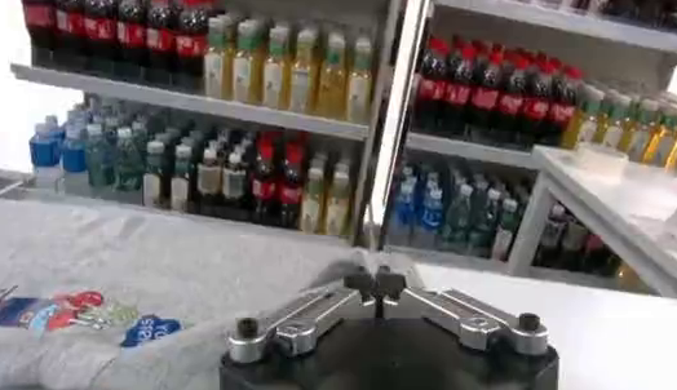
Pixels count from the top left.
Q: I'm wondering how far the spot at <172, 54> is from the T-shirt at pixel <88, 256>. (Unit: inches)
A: 34.3 inches
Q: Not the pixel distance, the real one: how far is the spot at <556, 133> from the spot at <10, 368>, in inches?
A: 46.7 inches
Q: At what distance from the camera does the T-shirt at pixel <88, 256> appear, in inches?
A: 13.2 inches
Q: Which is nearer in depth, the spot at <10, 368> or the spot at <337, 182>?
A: The spot at <10, 368>
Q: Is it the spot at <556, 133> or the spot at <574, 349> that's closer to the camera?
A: The spot at <574, 349>
